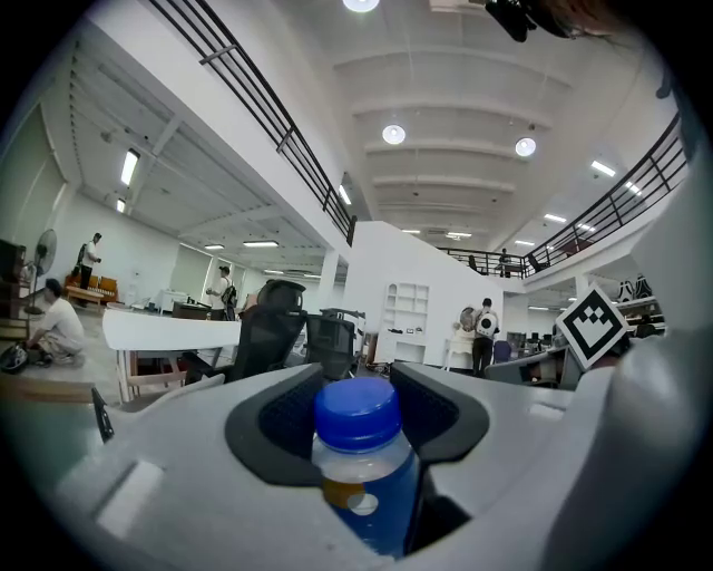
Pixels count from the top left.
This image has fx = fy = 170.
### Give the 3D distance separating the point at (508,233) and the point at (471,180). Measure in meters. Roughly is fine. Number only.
3.2

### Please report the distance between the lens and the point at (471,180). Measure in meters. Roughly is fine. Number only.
4.9

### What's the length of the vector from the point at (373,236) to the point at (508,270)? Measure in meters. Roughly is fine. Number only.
5.1

